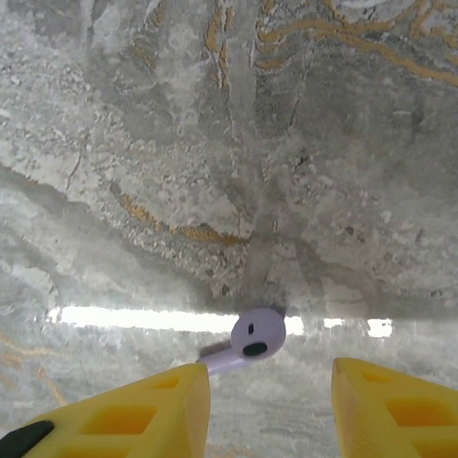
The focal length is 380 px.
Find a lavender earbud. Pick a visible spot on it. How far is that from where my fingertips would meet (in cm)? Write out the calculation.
Where the fingertips would meet: at (270, 378), depth ≈ 9.4 cm
Lavender earbud: at (259, 331), depth ≈ 10.7 cm
Ahead = object depth − fingertip depth = 10.7 − 9.4 = 1.3 cm
Right of the fingertips ≈ -0.3 cm
Down from the fingertips ≈ -0.8 cm
Straight-line distance = √(ahead² + right² + down²) = √(1.3² + (-0.3)² + (-0.8)²) = 1.6 cm
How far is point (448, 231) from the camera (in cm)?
10.1
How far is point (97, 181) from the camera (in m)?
0.103
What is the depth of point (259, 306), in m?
0.111
